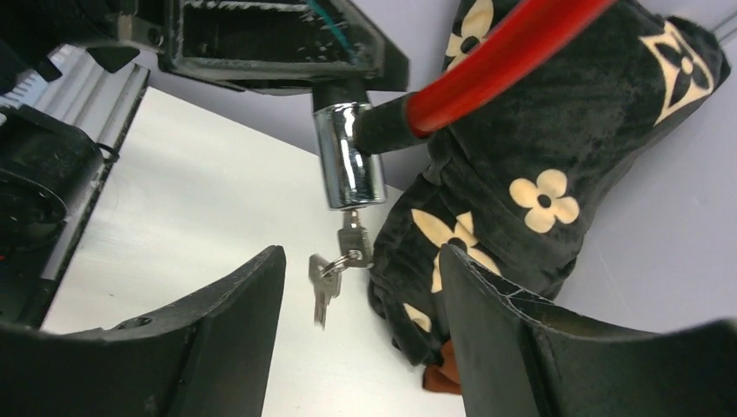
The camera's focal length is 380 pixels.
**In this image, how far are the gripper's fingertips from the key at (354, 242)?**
0.2in

